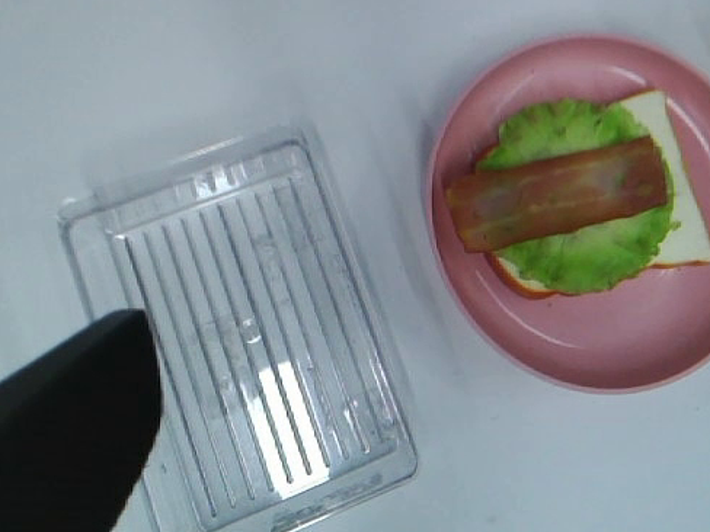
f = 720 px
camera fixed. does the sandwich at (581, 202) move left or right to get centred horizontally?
left
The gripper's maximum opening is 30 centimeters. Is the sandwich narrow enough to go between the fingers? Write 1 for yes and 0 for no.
1
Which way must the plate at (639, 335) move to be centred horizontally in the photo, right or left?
left
